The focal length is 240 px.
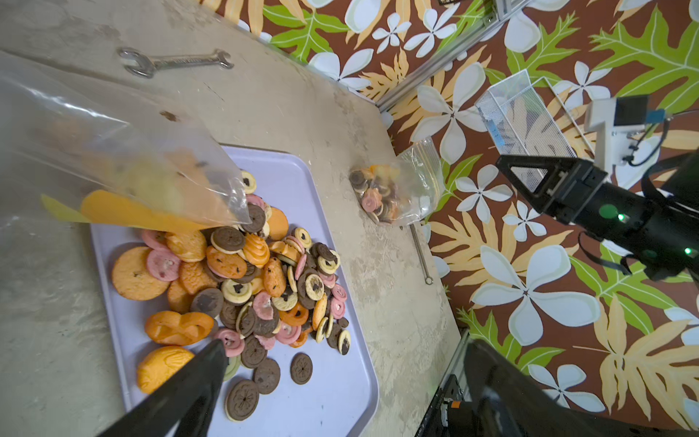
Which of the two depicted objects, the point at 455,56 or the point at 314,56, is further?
the point at 455,56

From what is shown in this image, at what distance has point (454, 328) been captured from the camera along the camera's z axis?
2.244 feet

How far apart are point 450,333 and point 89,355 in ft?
2.264

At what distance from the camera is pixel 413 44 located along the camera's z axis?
65.6cm

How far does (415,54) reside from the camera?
700 millimetres

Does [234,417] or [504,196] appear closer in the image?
[234,417]

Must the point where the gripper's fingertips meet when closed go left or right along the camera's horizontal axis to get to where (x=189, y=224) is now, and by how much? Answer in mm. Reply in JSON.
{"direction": "left", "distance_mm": 120}

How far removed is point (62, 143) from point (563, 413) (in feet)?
0.774

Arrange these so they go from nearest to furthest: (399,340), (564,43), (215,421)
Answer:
(215,421) → (399,340) → (564,43)

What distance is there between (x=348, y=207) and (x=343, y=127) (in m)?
0.207

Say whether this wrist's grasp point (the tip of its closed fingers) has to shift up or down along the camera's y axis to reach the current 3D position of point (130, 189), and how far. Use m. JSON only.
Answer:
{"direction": "up", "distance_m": 0.066}

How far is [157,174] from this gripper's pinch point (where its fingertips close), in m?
0.158

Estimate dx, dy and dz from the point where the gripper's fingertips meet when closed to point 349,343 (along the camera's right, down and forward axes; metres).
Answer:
(0.002, 0.126, 0.266)

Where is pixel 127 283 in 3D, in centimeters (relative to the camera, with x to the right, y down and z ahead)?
(-17.8, 5.1, 19.8)

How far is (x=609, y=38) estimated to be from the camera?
1.736 ft

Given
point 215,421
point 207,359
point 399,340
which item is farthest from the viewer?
point 399,340

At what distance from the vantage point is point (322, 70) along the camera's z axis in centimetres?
62.8

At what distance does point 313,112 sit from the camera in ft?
1.666

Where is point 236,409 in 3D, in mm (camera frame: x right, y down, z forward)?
(-102, 167, 225)

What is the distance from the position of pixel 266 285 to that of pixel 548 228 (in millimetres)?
688

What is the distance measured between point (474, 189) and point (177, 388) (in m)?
0.776

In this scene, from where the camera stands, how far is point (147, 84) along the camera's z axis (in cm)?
27.3

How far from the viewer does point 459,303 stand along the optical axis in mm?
757

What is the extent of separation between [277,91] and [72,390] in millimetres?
428

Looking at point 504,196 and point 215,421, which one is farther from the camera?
point 504,196

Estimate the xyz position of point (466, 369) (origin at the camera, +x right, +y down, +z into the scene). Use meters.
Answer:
(0.048, 0.058, 0.098)

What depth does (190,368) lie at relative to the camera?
0.252 feet
